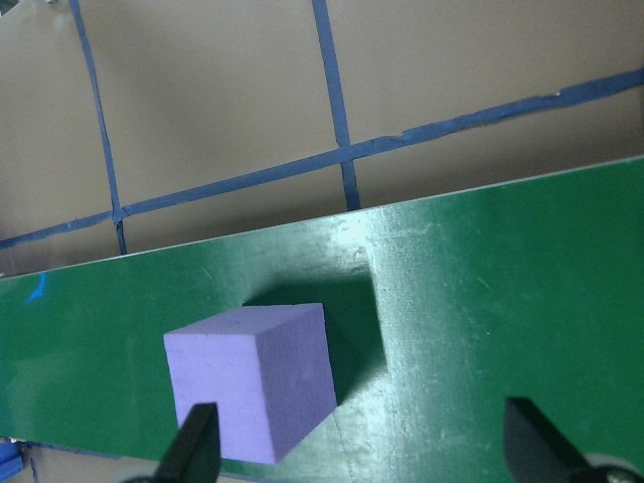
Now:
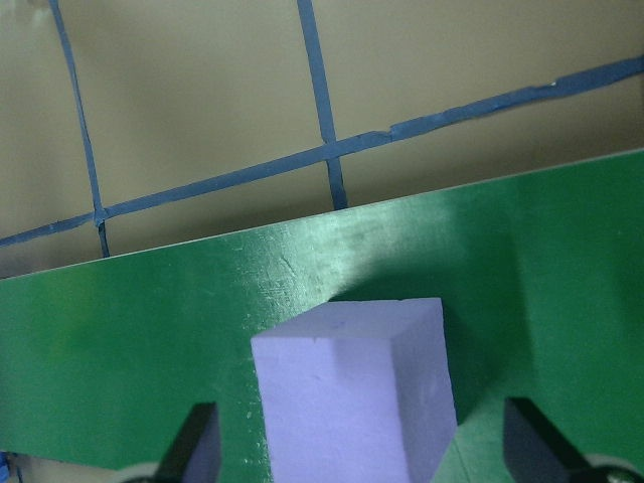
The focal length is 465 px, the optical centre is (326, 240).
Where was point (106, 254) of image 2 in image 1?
[121, 251]
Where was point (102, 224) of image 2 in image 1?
[120, 222]
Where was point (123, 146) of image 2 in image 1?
[141, 147]
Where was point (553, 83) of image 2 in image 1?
[558, 93]
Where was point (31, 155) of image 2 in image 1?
[50, 155]
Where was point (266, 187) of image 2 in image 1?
[281, 188]
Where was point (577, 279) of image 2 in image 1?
[579, 275]
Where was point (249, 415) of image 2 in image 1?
hidden
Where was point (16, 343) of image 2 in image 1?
[37, 336]
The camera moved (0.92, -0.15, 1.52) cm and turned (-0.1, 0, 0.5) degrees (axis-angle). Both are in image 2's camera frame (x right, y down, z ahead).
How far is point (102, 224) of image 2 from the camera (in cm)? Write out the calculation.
Match in image 1: (120, 222)
Lens distortion: small
With the camera's turn undone = (120, 222) rotated by (0.1, 0, -0.5) degrees = (120, 223)
Disparity in x = 120 - 102 = 18 px
Pixels from centre = 120 - 326 = -206 px
Depth = (focal length · move right - pixels from centre · move ahead) / disparity = (465 · 0.92 - (-206) · 1.52) / 18 = (427.8 - (-313.12)) / 18 = 740.92 / 18 = 41.2 cm
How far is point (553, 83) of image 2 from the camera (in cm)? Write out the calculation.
Match in image 1: (558, 93)
Lens distortion: small
With the camera's turn undone = (558, 93) rotated by (0.1, 0, -0.5) degrees = (557, 90)
Disparity in y = 90 - 83 = 7 px, too small to triangulate
Depth by eye ≈ 23.4 cm
